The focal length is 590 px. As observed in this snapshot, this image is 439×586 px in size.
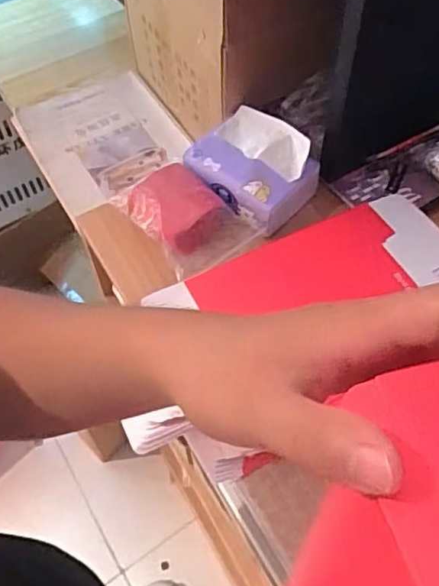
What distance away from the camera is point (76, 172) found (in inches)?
31.90

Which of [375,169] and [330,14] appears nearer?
[330,14]

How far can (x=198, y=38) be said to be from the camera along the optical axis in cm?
65.2

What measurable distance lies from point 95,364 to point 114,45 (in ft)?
2.681

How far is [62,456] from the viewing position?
53.63 inches

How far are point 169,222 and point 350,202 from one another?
0.745ft

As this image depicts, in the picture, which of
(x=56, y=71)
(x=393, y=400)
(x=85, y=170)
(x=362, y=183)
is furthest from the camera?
(x=56, y=71)

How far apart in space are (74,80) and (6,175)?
1.886 ft

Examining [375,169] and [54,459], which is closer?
[375,169]

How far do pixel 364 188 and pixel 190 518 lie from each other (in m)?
0.863

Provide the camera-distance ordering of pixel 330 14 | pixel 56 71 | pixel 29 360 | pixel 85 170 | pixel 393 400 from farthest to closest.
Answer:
1. pixel 56 71
2. pixel 85 170
3. pixel 330 14
4. pixel 29 360
5. pixel 393 400

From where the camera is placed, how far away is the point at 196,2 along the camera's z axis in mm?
626

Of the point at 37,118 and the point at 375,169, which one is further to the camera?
the point at 37,118

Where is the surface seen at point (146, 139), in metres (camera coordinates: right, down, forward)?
(-0.107, -0.226, 0.850)

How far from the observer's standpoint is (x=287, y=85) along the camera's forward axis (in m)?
0.707

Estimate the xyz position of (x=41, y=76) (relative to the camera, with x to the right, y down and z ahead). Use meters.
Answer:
(-0.283, -0.347, 0.923)

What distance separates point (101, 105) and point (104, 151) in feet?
0.279

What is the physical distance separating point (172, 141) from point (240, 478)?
49.2 cm

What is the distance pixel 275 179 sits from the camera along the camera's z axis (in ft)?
2.137

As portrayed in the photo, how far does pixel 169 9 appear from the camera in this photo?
67.6cm

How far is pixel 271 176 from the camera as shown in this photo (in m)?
0.652

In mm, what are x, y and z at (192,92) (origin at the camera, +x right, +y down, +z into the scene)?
(-36, -262, 746)

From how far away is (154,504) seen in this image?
1.313 metres
